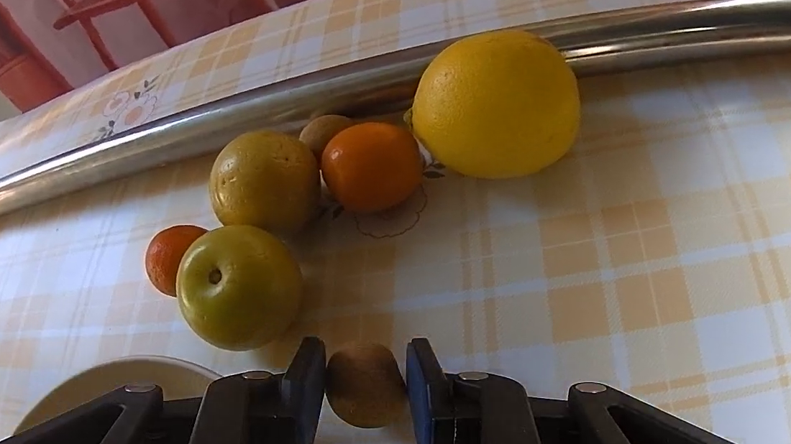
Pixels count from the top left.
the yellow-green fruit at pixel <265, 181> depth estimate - 203 mm
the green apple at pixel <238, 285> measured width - 47 mm
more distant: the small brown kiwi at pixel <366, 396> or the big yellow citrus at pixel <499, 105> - The big yellow citrus
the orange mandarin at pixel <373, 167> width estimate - 38 mm
